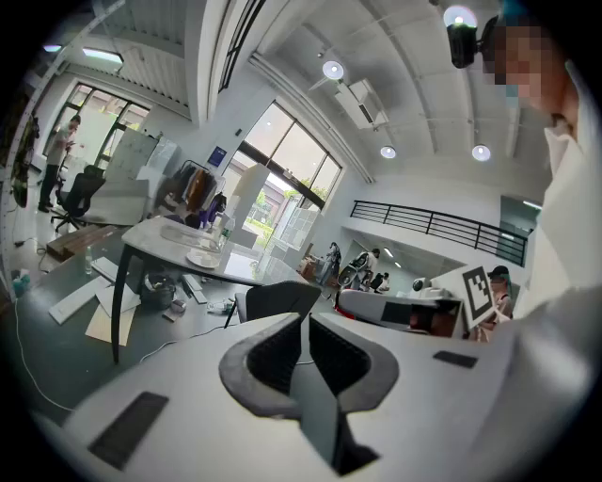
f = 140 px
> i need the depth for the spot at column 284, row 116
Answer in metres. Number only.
3.626
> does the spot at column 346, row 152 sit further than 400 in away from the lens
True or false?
False.
